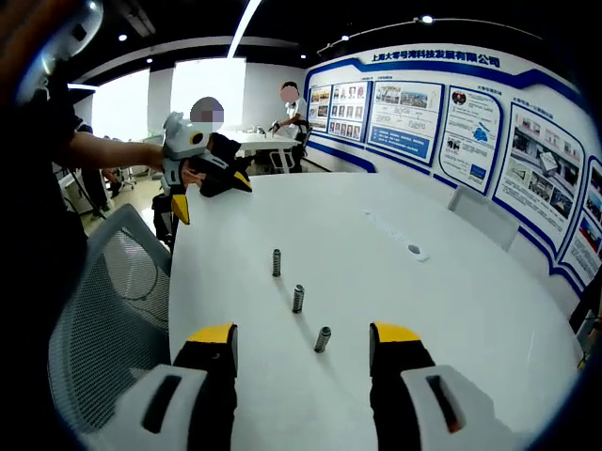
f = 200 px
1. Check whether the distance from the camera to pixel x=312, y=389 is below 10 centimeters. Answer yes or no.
no
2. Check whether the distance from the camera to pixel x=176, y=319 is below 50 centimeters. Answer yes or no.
yes
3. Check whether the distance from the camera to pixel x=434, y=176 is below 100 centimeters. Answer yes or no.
no
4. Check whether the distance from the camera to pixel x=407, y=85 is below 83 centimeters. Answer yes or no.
no
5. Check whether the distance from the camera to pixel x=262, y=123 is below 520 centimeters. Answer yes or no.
yes
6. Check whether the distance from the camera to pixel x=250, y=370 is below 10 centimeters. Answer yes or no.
no
